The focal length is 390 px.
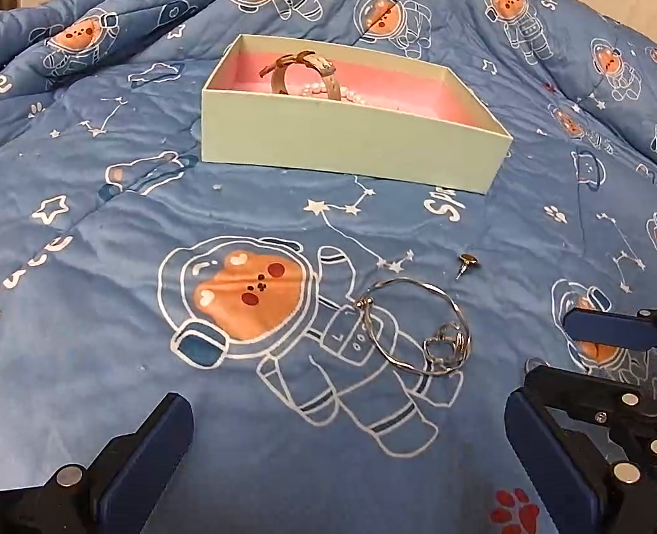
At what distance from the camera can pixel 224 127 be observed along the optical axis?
0.712ft

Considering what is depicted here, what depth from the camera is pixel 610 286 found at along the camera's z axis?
0.757 ft

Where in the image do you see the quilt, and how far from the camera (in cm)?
(34, 247), 15.2 cm

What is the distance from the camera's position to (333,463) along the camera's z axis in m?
0.117

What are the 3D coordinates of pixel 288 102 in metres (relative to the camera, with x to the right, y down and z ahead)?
(-0.024, -0.094, 0.209)

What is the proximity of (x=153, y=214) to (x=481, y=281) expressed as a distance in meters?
0.177

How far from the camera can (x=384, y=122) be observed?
222 mm

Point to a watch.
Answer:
[297, 69]

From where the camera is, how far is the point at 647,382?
169 millimetres

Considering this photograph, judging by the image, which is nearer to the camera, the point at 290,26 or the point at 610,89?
the point at 290,26

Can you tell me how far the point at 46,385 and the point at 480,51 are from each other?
1.838 ft

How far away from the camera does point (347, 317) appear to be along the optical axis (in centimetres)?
16.4

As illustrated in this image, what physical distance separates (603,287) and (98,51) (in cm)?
47.6

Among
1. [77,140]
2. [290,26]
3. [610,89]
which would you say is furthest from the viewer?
[610,89]

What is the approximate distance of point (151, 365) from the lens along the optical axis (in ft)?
0.424

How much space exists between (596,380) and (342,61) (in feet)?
1.066

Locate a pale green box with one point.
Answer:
[352, 139]

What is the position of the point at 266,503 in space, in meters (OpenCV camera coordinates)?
(-0.020, 0.072, 0.103)

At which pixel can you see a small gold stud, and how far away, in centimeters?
(466,261), 20.3 centimeters

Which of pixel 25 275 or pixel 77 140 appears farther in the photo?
pixel 77 140

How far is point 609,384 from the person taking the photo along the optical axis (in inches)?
4.67
